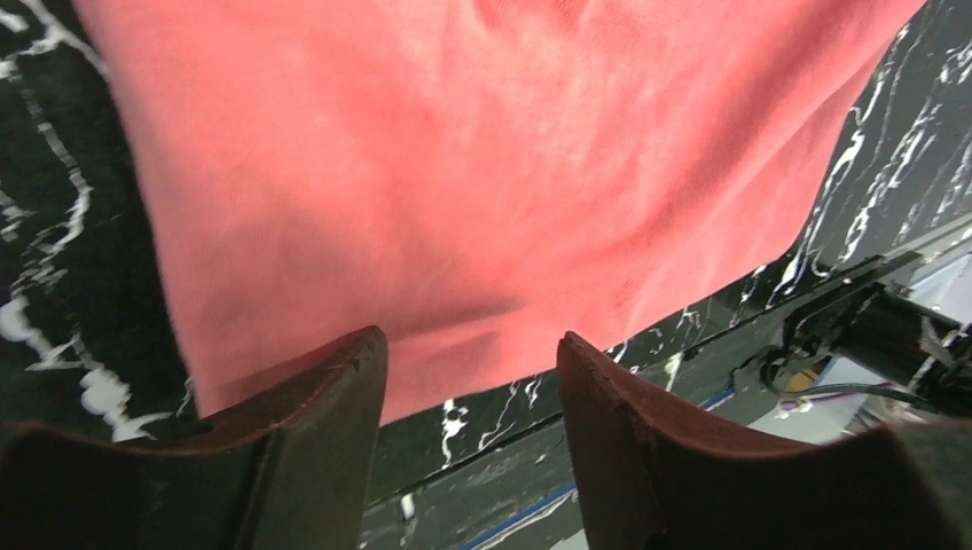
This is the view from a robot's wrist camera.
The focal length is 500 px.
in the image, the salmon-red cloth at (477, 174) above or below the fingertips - above
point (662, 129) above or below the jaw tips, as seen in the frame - above
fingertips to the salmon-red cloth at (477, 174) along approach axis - 0.024 m
